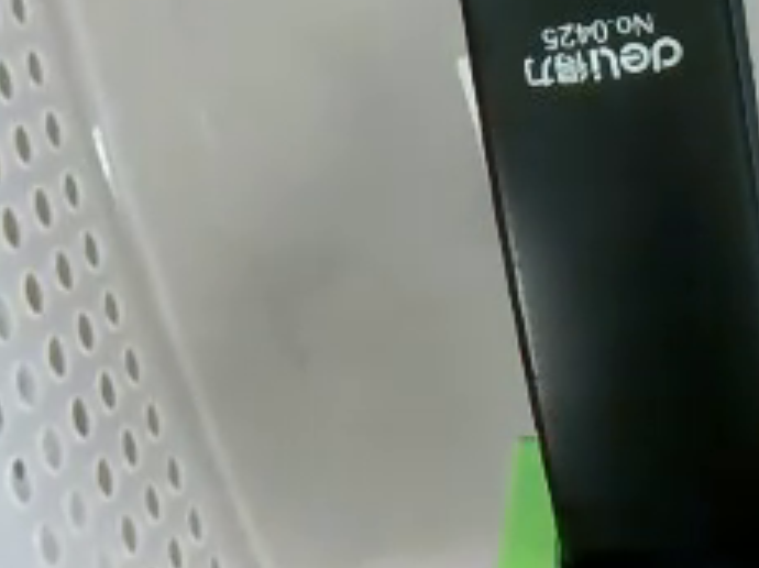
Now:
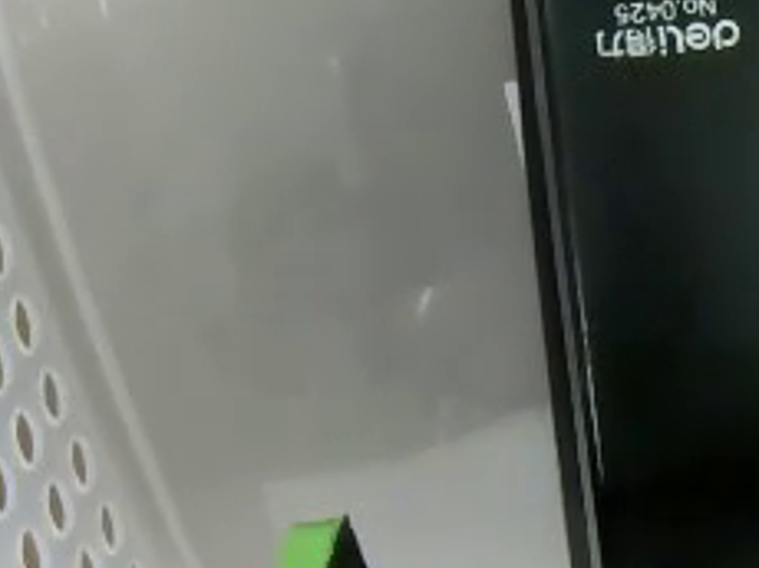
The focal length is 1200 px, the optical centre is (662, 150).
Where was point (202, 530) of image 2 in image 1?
[251, 485]
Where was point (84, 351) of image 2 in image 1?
[159, 336]
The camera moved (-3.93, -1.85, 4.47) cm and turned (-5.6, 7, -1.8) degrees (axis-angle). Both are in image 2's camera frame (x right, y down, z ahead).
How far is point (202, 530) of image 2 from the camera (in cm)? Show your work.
Same point in image 1: (251, 485)
Lens distortion: too large to triangulate
Depth ≈ 18.1 cm
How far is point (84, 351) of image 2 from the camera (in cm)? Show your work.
Same point in image 1: (159, 336)
Lens distortion: too large to triangulate
Depth ≈ 16.8 cm
